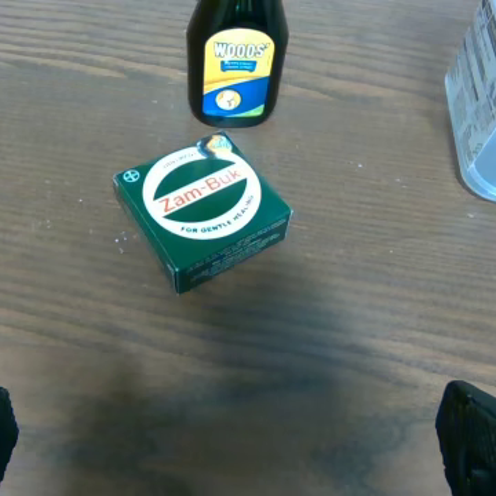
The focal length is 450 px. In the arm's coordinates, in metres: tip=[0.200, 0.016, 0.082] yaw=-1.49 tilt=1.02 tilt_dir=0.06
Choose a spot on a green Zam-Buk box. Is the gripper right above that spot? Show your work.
Green Zam-Buk box: pixel (210, 214)
Where the gripper would land: (201, 463)
Gap right in the image ≈ 0.000 m
Gap up in the image ≈ 0.102 m
Image right, in the arm's axes = (cos(yaw), sin(yaw)) = (cos(-1.49), sin(-1.49)) = (0.081, -0.997)
Image up, in the arm's axes = (-sin(yaw), cos(yaw)) = (0.997, 0.081)
Move = gap right × image right + gap up × image up = 0.000 × (0.081, -0.997) + 0.102 × (0.997, 0.081) = (0.102, 0.008) m
Goal = tip + move = (0.200, 0.016) + (0.102, 0.008) = (0.302, 0.024) m
Distance to move = √(0.102² + 0.008²) = 0.102 m
Lined up (within 0.02 m)? 0.102 ≥ 0.02, so no
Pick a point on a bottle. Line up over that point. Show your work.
Bottle: pixel (237, 29)
Where the gripper would land: (201, 463)
Gap right in the image ≈ 0.011 m
Gap up in the image ≈ 0.186 m
Image right, in the arm's axes = (cos(yaw), sin(yaw)) = (cos(-1.49), sin(-1.49)) = (0.081, -0.997)
Image up, in the arm's axes = (-sin(yaw), cos(yaw)) = (0.997, 0.081)
Move = gap right × image right + gap up × image up = 0.011 × (0.081, -0.997) + 0.186 × (0.997, 0.081) = (0.186, 0.004) m
Goal = tip + move = (0.200, 0.016) + (0.186, 0.004) = (0.386, 0.020) m
Distance to move = √(0.186² + 0.004²) = 0.186 m
Lined up before the move (within 0.02 m)? 0.186 ≥ 0.02, so no
